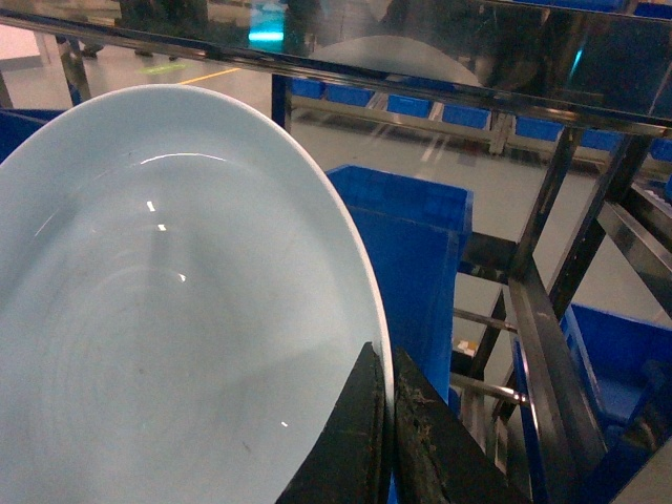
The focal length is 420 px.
When the point at column 184, row 139 and the point at column 630, row 230 are compared by camera distance, the farther is the point at column 630, row 230.
The distance from the camera to the point at column 291, row 287 is 11.8 cm.
The camera is separated from the point at column 67, row 339 by 14.3 cm.
The point at column 191, row 225 lies at a distance from the point at column 67, row 339 of about 6.0 cm.
Relative to the camera, the point at column 318, row 238 sits at a depth of 11.3 cm.
